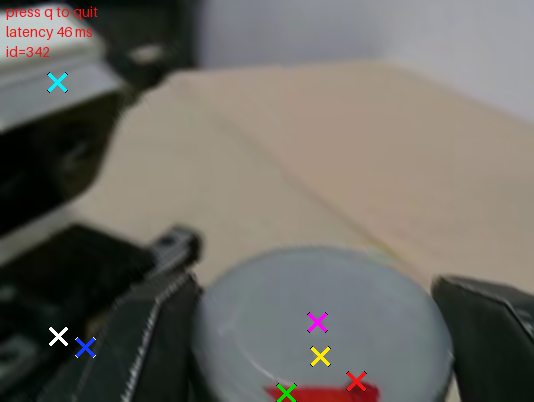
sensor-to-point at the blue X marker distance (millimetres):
71
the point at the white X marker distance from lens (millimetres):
127
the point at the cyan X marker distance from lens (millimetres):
118
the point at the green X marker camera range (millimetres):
79
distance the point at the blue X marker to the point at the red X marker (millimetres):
40
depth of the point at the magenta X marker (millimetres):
91
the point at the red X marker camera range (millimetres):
81
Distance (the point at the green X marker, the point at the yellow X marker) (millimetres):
9
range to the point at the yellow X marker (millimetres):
85
